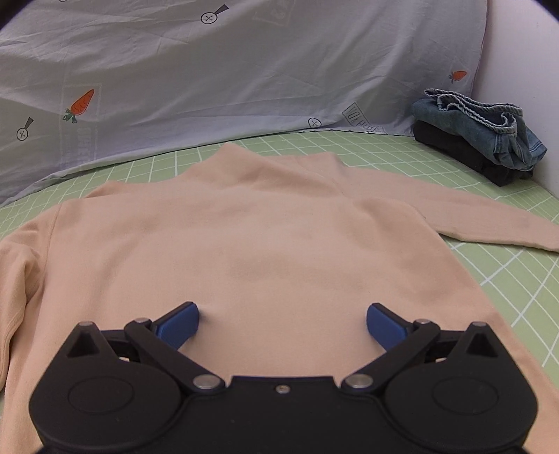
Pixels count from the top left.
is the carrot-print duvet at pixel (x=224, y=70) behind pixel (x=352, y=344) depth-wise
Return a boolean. true
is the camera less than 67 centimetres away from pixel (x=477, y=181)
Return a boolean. true
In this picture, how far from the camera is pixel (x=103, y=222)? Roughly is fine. around 21 centimetres
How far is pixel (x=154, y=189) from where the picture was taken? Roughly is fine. around 27 centimetres
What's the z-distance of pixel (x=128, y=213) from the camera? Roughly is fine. around 22 centimetres
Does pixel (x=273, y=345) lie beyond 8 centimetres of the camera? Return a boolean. true
